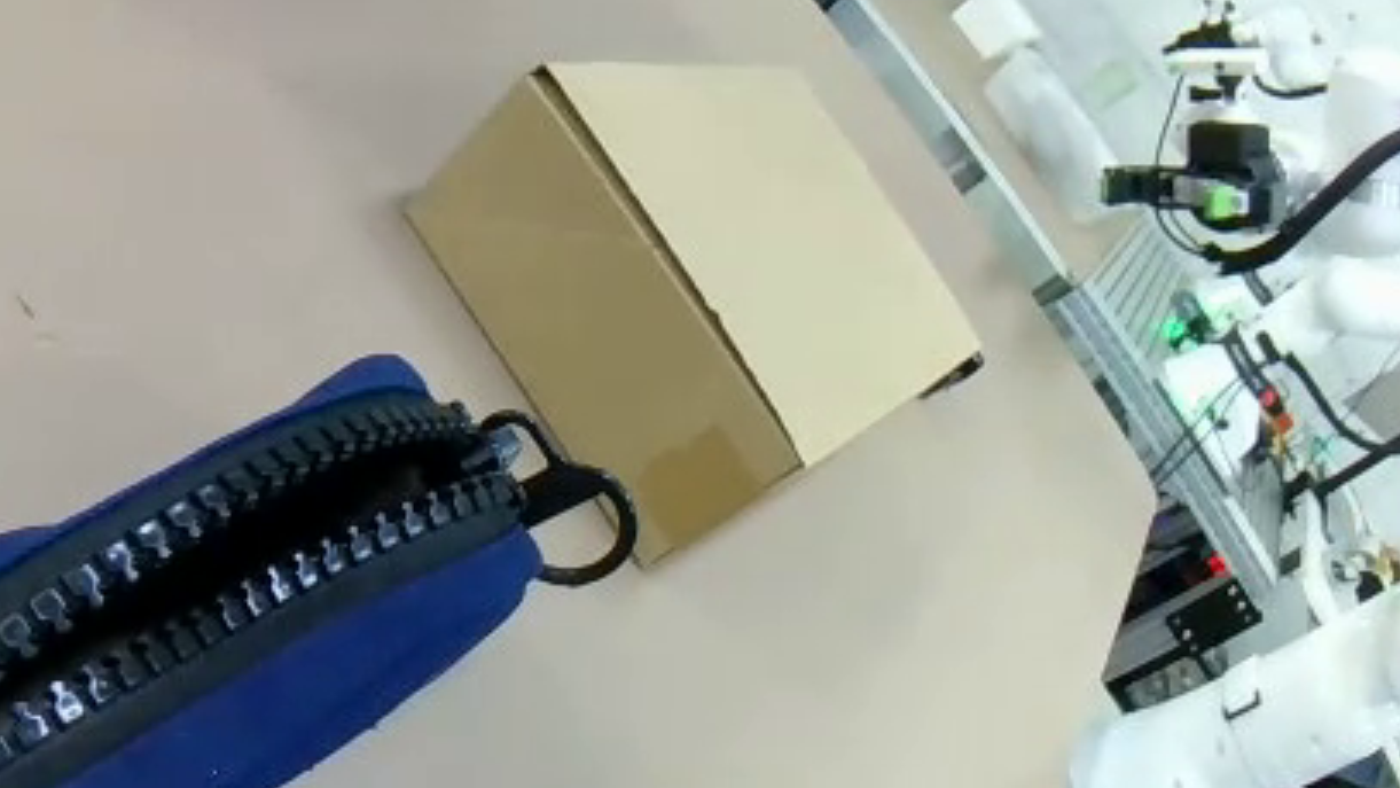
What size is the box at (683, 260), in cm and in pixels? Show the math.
Real span: about 18.3 cm
Opposite edges: (550, 65), (820, 461)
Span in pixels = sqrt((820 - 550)^2 + (461 - 65)^2) = 479 px
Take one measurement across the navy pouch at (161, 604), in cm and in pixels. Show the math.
Real span: about 7.0 cm
Opposite edges: (99, 506), (275, 785)
Span in pixels = sqrt((275 - 99)^2 + (785 - 506)^2) = 330 px
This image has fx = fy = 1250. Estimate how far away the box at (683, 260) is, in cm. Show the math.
Distance = focal length * real span / span in pixels = 1250 * 18.3 / 479 = 47.8 cm
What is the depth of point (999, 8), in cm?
198.1
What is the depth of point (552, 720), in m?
0.427
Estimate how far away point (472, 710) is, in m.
0.407
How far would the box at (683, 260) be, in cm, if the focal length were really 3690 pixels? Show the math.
Distance = focal length * real span / span in pixels = 3690 * 18.3 / 479 = 141.0 cm
